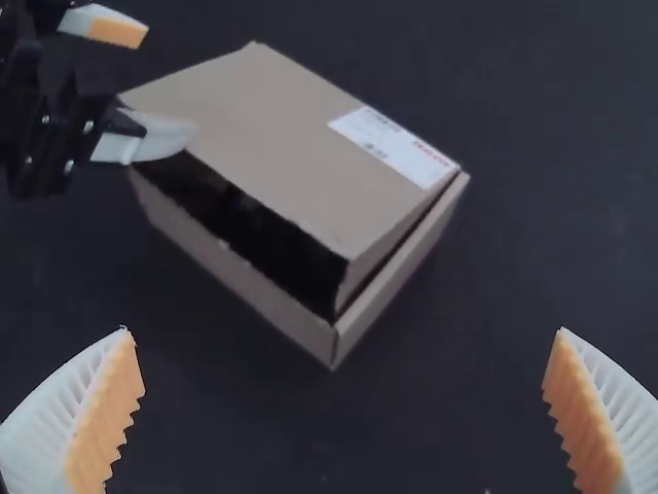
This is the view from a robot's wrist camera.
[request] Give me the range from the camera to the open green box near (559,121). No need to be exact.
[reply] no open green box visible
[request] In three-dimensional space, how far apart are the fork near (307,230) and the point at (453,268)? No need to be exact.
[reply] not in frame
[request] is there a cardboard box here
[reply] yes
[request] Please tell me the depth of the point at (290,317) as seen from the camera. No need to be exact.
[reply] 347 mm
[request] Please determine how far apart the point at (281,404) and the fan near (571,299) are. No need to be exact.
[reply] not in this picture
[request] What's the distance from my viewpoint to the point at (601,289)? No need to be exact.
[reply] 395 mm
